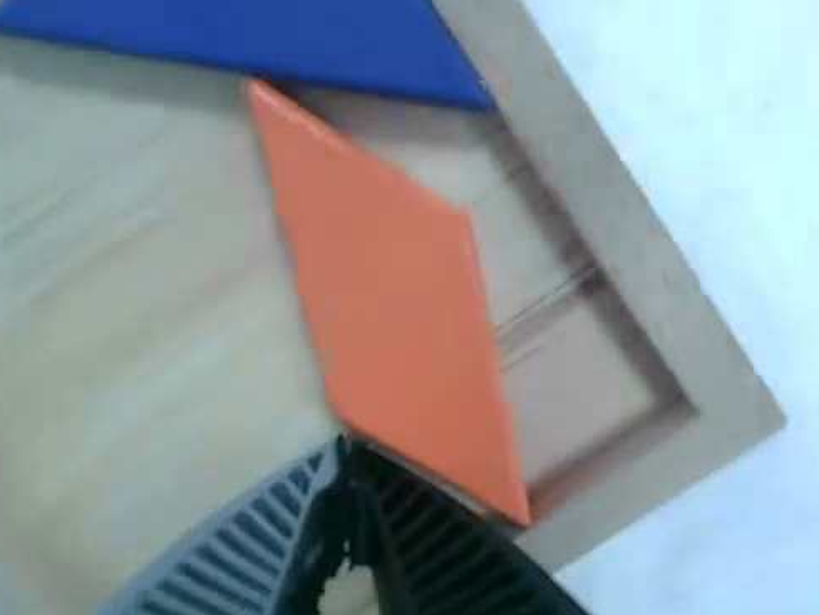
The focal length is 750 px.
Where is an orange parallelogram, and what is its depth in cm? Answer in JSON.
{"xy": [397, 341], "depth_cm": 10.9}
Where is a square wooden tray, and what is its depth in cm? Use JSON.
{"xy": [627, 240], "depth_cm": 10.3}
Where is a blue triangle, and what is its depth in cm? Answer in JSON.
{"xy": [230, 5], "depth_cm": 9.3}
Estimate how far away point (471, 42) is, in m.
0.094
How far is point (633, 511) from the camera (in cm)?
11.4
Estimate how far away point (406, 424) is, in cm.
11.4
